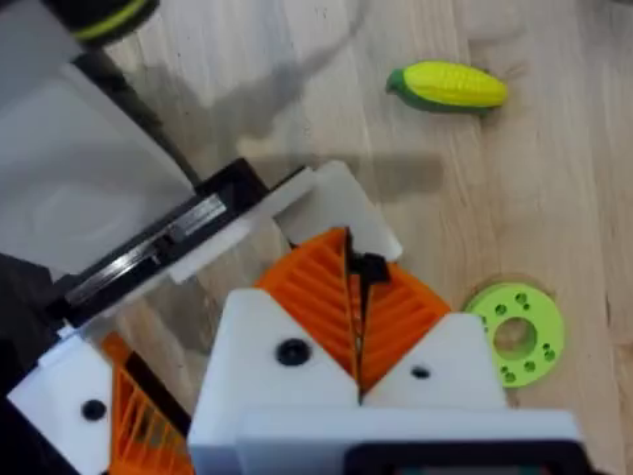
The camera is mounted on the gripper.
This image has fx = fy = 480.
For this image, determine the depth of the small dark pin near <371, 269>. In metres, please.
=> ~0.177 metres
Roughly how far is the spot at pixel <123, 53> from the spot at pixel <104, 108> in the actual scene, in metres?
=> ~0.261 metres
What is the distance between the camera and the spot at pixel <309, 329>, in metres?
=> ~0.150 metres
